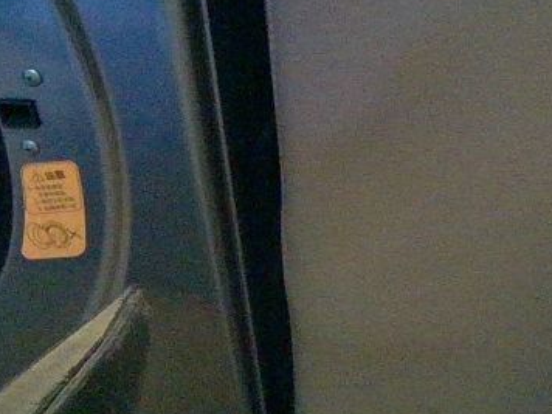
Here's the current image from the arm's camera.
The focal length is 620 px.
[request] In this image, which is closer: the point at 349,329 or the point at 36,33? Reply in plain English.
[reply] The point at 36,33, by the look of it.
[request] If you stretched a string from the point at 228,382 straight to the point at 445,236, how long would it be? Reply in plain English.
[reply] Best guess: 16.3cm.
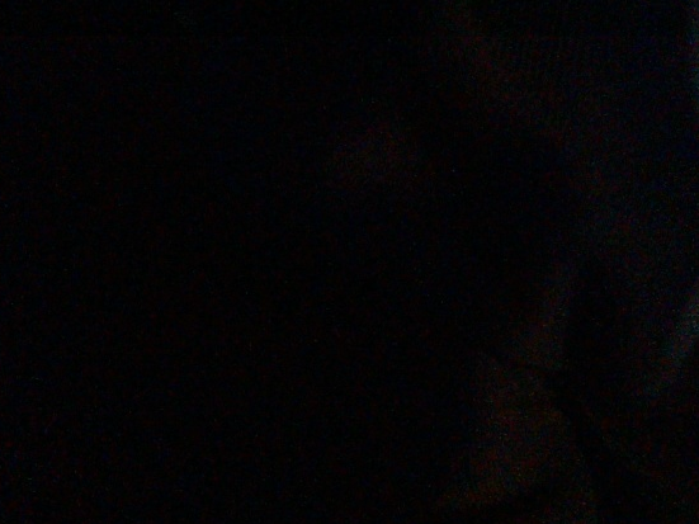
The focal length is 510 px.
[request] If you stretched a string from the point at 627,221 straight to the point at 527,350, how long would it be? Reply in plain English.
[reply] Best guess: 2.8cm.
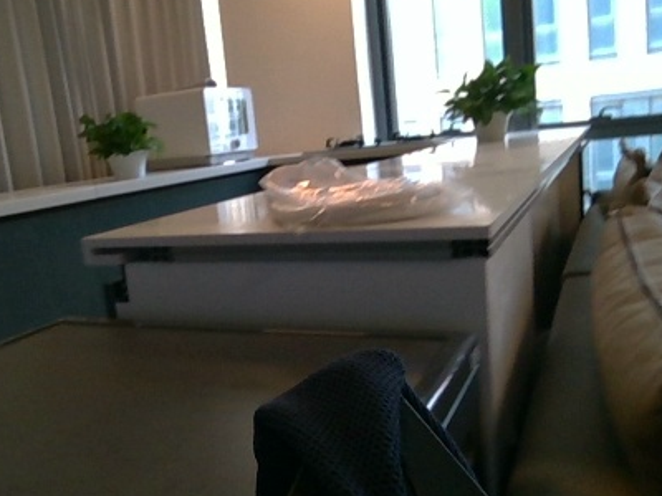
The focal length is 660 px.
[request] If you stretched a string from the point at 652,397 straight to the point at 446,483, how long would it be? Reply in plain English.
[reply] Best guess: 46.9cm.
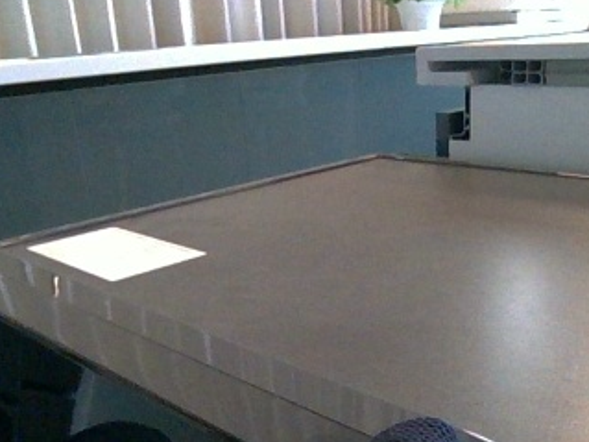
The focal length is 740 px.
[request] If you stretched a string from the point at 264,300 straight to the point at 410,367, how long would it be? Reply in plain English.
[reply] Best guess: 11.6cm.
